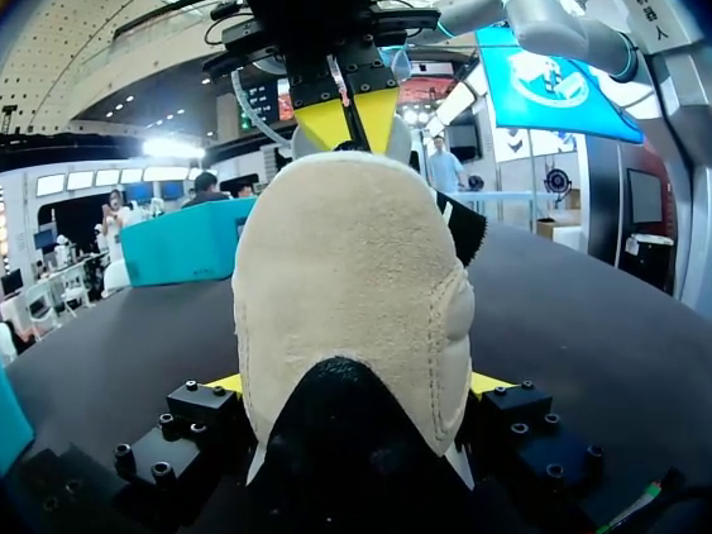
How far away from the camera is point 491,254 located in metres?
0.40

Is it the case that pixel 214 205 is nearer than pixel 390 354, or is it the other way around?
pixel 390 354

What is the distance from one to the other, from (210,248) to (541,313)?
0.49m

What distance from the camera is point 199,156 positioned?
18.021 feet

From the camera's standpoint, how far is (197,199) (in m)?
1.77

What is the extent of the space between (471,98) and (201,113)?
6.36 m

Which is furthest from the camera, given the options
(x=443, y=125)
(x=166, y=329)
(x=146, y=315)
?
(x=443, y=125)

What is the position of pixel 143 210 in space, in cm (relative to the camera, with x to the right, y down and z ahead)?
(-473.1, -125.3, 447.0)

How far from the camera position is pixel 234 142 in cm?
585.6

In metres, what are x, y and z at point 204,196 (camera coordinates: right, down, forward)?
(-1.174, -0.542, 1.782)

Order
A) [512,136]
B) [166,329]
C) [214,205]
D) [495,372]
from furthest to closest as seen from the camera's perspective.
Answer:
[512,136] → [214,205] → [166,329] → [495,372]

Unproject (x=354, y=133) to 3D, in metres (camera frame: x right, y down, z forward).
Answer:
(-0.001, -0.055, 0.100)

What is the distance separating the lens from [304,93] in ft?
0.32

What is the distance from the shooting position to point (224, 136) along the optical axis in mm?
5557

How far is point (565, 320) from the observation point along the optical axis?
0.595 feet

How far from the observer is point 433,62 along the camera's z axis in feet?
14.44

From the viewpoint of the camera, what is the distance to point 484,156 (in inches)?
185.36

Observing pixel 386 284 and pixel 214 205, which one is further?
pixel 214 205

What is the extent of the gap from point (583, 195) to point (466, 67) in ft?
15.79

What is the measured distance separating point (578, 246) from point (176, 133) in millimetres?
7568

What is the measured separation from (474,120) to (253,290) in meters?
6.20

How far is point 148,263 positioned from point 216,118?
7.04 meters

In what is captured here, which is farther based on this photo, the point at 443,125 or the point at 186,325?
the point at 443,125
